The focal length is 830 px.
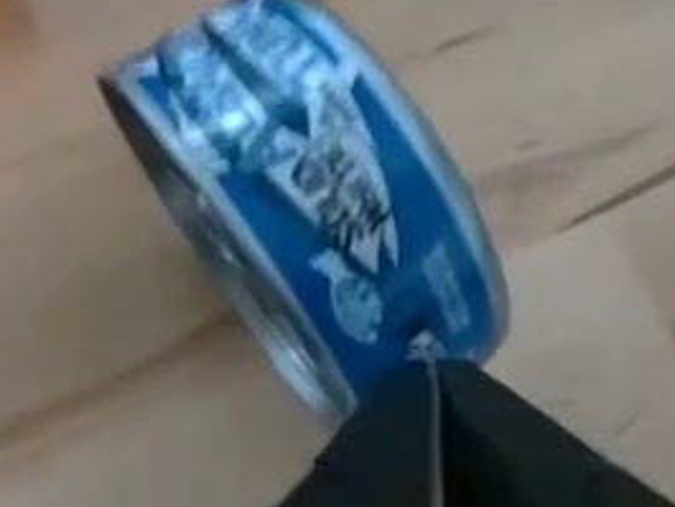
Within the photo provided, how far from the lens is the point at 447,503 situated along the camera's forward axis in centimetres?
9.2

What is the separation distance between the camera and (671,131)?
0.698 feet

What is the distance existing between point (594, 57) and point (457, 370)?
143 mm

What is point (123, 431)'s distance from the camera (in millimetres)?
190

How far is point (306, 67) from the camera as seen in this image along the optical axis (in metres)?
0.12

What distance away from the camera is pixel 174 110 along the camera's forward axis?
0.12 metres

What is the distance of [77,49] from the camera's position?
0.677 ft

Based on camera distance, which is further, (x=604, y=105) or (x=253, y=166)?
(x=604, y=105)

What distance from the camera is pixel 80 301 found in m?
0.20

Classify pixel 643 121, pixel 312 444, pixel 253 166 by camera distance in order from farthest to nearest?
pixel 643 121
pixel 312 444
pixel 253 166

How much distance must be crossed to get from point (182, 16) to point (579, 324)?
0.413ft

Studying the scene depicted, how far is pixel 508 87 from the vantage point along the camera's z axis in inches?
8.34

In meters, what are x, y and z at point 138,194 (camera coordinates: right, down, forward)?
(-0.048, -0.014, 0.200)

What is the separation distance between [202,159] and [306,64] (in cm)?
2.1

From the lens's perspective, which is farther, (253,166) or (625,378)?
(625,378)

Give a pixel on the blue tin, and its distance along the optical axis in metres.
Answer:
(304, 199), 0.117 metres

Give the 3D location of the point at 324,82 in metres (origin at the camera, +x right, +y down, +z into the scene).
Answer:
(-0.002, -0.025, 0.121)

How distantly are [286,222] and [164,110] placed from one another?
0.03 m
